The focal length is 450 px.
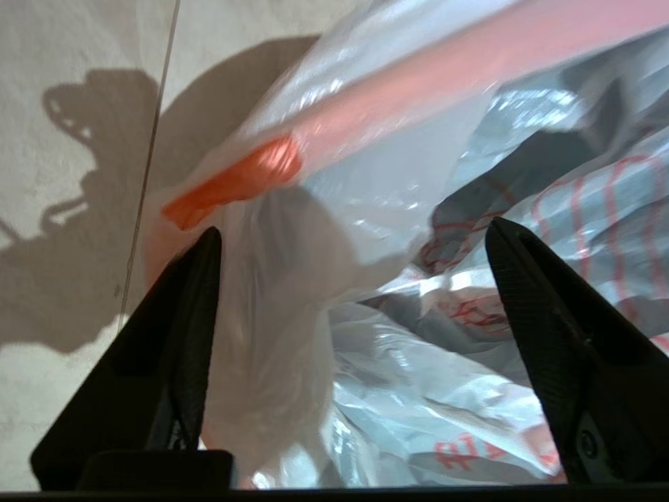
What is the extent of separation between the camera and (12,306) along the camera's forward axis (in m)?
0.354

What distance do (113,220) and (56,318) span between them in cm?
9.5

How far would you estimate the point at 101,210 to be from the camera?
1.209ft

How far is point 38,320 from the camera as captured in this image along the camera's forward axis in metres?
0.361

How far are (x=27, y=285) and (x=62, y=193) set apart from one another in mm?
80

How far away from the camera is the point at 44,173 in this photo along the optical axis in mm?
352

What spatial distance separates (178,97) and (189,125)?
24 millimetres

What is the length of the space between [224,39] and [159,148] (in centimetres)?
10.9

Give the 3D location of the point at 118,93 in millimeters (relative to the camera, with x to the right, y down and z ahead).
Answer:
(-177, -129, 364)

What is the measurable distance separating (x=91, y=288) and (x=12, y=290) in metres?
0.058

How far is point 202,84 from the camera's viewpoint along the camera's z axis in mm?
384

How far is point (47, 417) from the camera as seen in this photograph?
0.371 meters

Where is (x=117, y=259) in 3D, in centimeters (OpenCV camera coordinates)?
(-18.5, 0.7, 37.6)

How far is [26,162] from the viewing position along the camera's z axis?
348mm

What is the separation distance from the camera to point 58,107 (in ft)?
1.154

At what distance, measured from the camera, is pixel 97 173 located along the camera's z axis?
1.199 ft

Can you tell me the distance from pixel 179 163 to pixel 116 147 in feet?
0.168

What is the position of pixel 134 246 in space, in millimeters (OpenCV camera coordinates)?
(-171, -4, 377)
